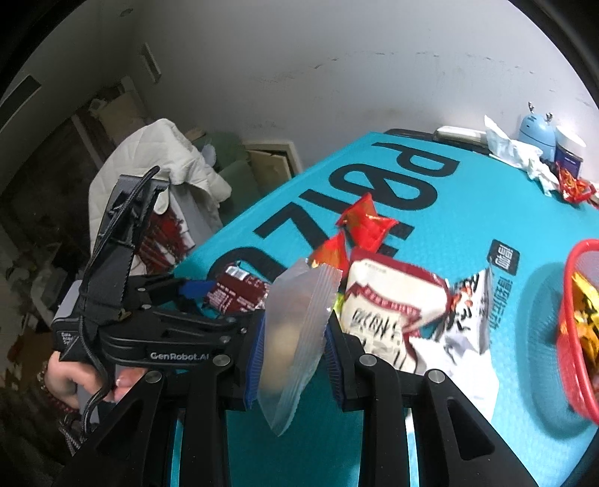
How far into the scene is point [331, 67], counting from the camera? [cm]
Answer:
46.8
From the camera, how far is the white-and-red bag @ [389, 314]? [cm]
Answer:
12.4
Now determine: the frosted zip bag @ [295, 337] or point [391, 99], which is farther from the camera?
Answer:
point [391, 99]
I'd like the distance from the camera to point [405, 293]. [cm]
Answer:
13.3
If you stretched a string from the white-and-red bag @ [389, 314] straight to point [445, 127], how long would it be? [cm]
Answer:
46.7
